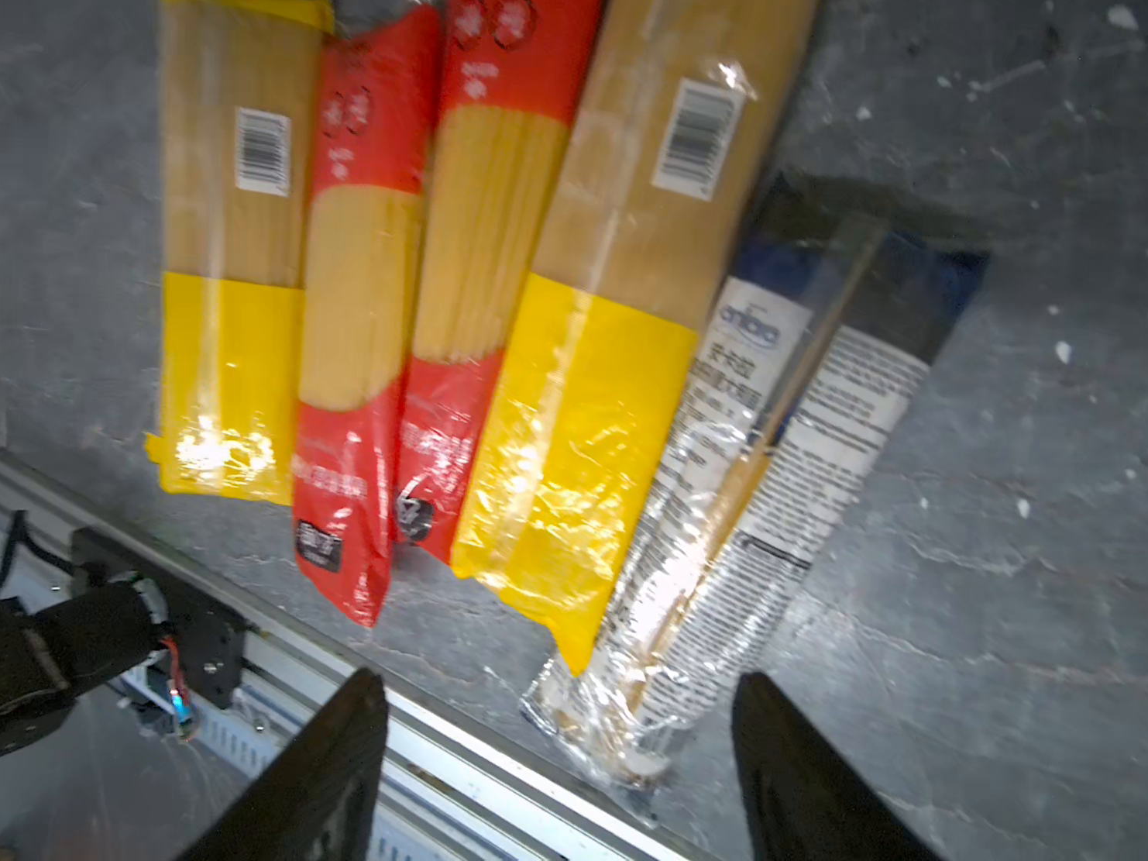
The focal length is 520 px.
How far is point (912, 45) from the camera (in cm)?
19.7
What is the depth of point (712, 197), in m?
0.206
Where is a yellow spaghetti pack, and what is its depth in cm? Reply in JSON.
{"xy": [704, 36], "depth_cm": 19.6}
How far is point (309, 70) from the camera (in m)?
0.274
